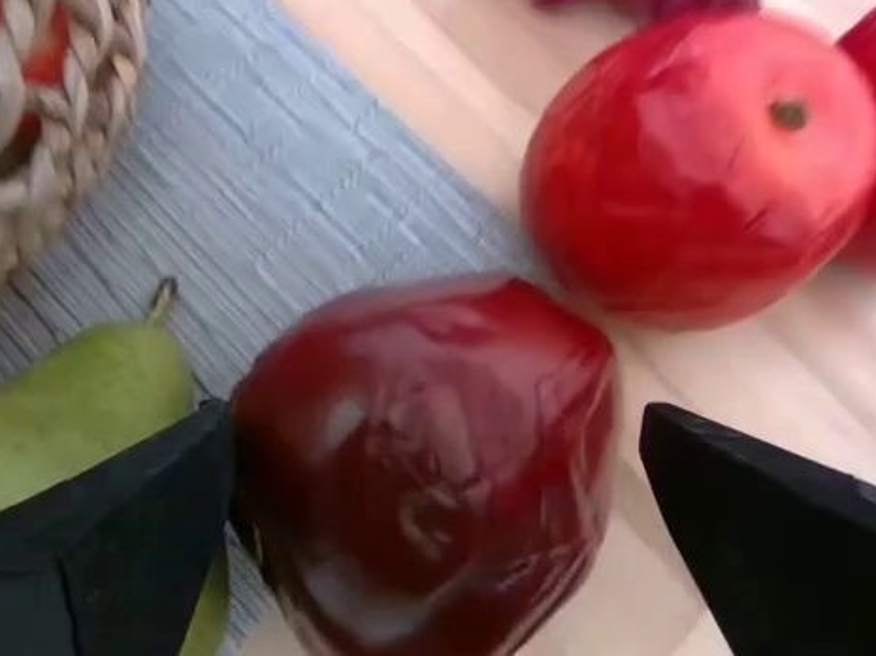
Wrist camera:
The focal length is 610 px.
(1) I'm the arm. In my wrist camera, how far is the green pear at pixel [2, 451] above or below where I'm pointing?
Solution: Down 0.005 meters
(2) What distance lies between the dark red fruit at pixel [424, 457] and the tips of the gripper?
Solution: 0.012 meters
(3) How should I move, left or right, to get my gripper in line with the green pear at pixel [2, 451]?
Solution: Left
